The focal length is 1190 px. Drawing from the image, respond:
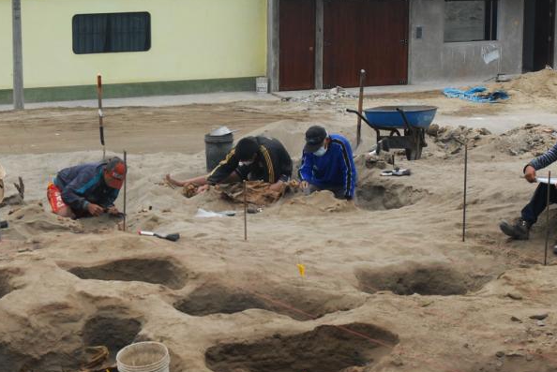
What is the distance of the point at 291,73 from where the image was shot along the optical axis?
27.5 metres

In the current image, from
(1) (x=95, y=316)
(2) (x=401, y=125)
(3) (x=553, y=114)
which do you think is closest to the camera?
(1) (x=95, y=316)

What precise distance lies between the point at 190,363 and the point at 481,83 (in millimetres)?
20337

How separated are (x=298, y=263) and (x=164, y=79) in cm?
1606

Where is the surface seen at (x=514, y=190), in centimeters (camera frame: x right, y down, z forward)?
(270, 5, 1377)

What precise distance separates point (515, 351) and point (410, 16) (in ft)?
63.7

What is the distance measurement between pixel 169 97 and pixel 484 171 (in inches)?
498

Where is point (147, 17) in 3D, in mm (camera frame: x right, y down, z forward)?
(-2926, -3776, 26521)

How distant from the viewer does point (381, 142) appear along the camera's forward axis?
16822 millimetres

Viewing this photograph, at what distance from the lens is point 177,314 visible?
9985 mm

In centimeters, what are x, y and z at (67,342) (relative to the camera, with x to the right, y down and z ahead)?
(-178, 133, 1000)

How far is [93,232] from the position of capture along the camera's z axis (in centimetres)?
1251

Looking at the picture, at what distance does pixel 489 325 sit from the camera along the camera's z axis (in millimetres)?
10015

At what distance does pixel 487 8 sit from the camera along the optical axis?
95.6 ft

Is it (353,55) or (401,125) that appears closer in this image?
(401,125)

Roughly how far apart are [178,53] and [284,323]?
57.5ft

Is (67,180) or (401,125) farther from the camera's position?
(401,125)

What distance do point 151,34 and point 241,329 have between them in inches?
691

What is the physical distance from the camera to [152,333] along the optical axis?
9.60 m

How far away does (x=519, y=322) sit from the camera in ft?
33.1

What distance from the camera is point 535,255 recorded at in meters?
12.3

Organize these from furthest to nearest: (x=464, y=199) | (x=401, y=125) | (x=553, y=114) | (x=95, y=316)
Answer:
1. (x=553, y=114)
2. (x=401, y=125)
3. (x=464, y=199)
4. (x=95, y=316)
